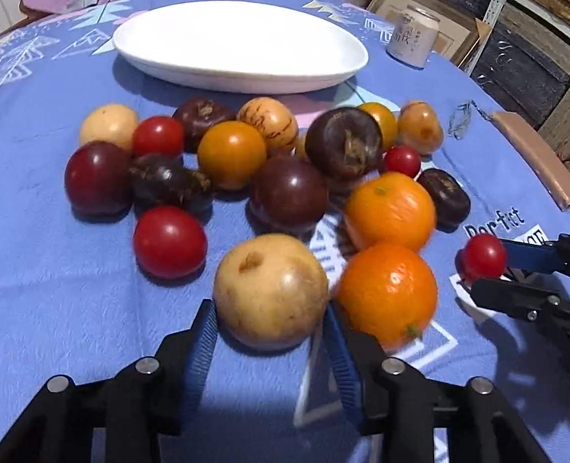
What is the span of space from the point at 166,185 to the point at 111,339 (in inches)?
2.78

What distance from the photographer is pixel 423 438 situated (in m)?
0.050

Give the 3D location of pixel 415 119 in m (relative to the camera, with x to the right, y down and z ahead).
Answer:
(0.099, -0.084, 0.206)

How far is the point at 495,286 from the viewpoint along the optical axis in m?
0.131

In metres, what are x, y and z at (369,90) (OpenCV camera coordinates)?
(0.089, -0.145, 0.287)

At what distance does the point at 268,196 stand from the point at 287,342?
0.064 meters

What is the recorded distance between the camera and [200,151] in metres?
0.150

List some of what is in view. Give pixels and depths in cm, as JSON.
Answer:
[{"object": "oval white plate", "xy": [241, 47], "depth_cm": 28.5}, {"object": "drink can", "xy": [413, 37], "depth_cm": 34.4}]

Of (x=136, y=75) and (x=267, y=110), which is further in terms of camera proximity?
(x=136, y=75)

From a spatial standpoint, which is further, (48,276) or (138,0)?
(138,0)

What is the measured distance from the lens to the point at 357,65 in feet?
0.817

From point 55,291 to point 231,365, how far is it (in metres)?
0.091

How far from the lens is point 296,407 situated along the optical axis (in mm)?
108

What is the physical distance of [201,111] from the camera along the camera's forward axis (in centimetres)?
17.9

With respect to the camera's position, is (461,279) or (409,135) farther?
(409,135)

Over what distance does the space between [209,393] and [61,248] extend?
10.3cm

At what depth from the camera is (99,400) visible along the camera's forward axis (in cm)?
6.2

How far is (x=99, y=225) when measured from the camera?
13.9 centimetres
